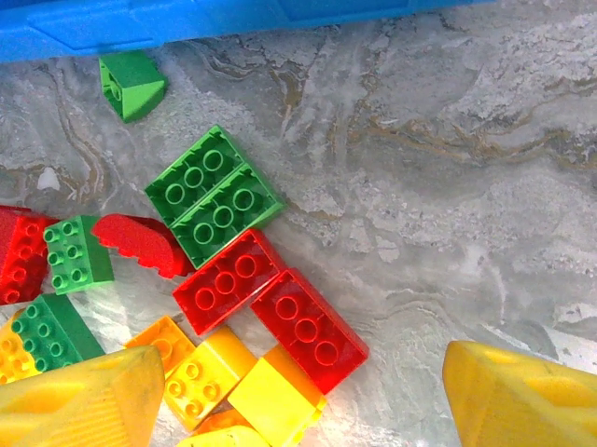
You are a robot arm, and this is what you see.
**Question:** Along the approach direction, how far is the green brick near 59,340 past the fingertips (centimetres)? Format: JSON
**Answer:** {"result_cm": 11.3}

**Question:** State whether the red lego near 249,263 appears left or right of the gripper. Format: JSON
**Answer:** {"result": "left"}

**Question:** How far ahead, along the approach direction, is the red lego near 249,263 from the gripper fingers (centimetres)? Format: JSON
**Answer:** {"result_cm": 11.5}

